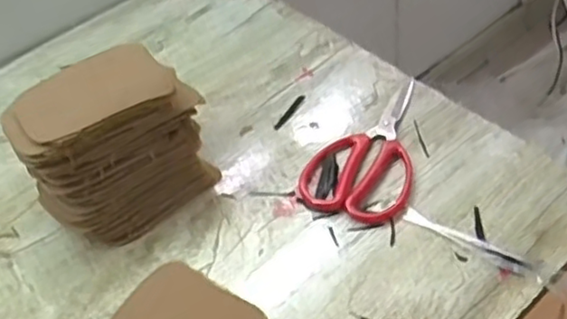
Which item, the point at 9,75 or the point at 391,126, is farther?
the point at 9,75

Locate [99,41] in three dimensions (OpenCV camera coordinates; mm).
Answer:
(-212, -136, 833)

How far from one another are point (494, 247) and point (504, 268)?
22 mm

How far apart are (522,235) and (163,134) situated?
1.036 feet

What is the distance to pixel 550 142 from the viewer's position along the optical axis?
1.332 meters

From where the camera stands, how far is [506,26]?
66.51 inches

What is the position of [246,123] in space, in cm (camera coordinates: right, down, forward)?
(-3.6, -3.5, 69.6)

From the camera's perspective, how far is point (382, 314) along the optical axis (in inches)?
20.36

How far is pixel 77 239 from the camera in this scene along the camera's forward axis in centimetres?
60.9

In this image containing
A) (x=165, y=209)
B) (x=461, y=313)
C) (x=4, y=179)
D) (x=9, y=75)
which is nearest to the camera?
(x=461, y=313)

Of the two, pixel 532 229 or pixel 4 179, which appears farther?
pixel 4 179

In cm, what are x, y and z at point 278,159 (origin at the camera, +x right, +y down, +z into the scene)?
(-0.4, 0.1, 65.6)

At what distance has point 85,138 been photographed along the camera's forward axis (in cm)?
55.0

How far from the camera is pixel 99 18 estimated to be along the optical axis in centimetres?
87.1

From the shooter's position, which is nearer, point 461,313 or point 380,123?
point 461,313

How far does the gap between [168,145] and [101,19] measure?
1.109 feet

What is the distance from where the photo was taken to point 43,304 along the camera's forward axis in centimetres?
56.5

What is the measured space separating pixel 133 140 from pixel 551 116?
1129 millimetres

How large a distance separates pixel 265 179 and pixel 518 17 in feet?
4.091

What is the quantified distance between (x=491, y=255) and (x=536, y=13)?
1.253m

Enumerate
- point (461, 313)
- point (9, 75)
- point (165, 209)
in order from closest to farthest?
point (461, 313)
point (165, 209)
point (9, 75)

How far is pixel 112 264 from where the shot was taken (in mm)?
588

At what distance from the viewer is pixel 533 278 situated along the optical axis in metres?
0.518
